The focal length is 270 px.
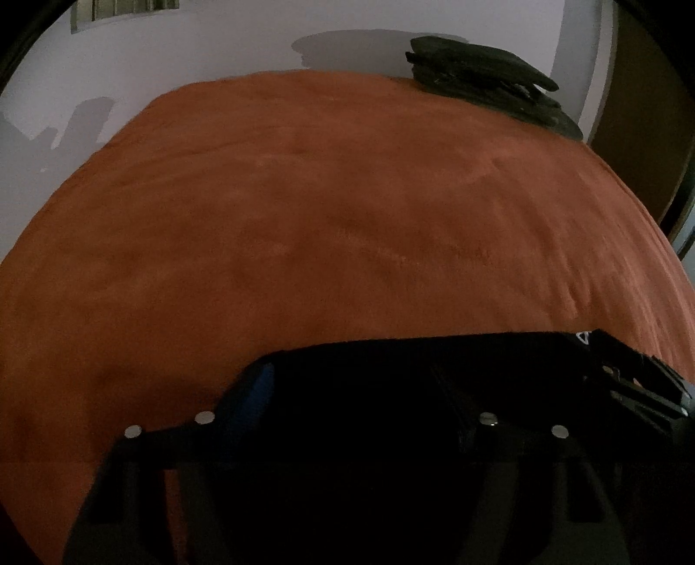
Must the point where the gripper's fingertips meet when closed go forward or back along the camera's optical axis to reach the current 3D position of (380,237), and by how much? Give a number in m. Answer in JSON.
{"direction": "forward", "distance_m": 0.028}

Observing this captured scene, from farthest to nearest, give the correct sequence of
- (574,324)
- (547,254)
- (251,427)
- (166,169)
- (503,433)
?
(166,169) > (547,254) > (574,324) > (251,427) > (503,433)

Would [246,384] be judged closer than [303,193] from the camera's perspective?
Yes

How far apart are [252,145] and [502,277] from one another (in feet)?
0.83

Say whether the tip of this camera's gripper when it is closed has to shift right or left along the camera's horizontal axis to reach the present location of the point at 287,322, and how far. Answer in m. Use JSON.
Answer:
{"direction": "left", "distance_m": 0.027}

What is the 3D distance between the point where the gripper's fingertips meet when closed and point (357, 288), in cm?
3.8

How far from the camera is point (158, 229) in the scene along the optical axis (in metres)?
0.16

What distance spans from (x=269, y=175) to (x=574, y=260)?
0.854ft

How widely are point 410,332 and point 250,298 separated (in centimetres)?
8.0

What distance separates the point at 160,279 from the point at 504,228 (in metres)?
0.24

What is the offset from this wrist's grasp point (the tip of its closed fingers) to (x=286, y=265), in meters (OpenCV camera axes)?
(-0.033, -0.050, 0.013)

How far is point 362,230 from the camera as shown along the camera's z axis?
0.530ft

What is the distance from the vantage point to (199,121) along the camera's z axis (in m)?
0.28

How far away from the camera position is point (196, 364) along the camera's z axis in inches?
4.22

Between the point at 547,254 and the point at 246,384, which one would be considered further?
the point at 547,254

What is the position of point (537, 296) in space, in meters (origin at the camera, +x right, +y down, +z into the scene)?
(0.119, 0.002, 0.136)

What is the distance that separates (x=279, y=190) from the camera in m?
0.19

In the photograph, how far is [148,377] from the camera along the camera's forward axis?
10.0cm

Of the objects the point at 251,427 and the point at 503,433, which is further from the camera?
the point at 251,427

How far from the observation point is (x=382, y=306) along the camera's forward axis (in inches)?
5.09

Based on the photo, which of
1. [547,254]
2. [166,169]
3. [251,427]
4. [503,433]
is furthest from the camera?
[166,169]

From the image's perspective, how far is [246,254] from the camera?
0.15 meters

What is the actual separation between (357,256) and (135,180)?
10.40 inches

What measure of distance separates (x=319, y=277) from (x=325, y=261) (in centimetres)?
1.1

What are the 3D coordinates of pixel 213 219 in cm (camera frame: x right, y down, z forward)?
(-9.3, -5.2, 16.6)

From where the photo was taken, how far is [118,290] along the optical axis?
0.13 meters

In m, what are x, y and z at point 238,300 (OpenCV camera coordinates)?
(-0.055, 0.004, 0.129)
